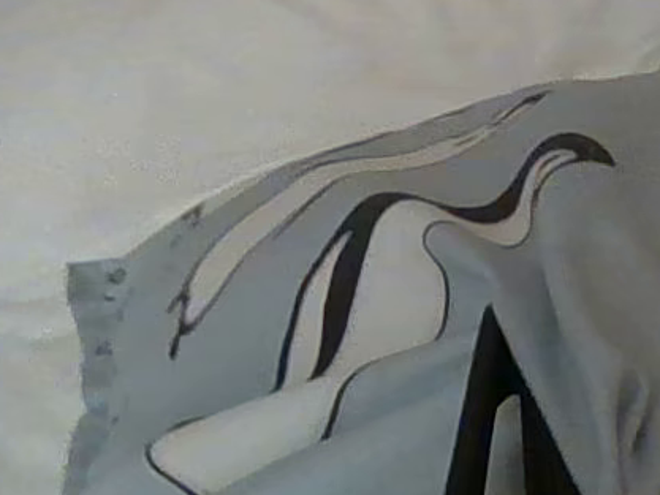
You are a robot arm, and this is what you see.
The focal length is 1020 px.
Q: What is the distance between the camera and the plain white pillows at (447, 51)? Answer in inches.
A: Estimated at 31 inches.
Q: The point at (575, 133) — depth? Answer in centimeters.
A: It's roughly 17 centimeters from the lens.
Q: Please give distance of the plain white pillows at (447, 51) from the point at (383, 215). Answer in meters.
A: Roughly 0.62 meters in a straight line.
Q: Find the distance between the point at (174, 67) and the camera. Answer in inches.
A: Its depth is about 33 inches.
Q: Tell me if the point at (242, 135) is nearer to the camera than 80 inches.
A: Yes.
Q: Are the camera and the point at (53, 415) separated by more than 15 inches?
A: Yes.
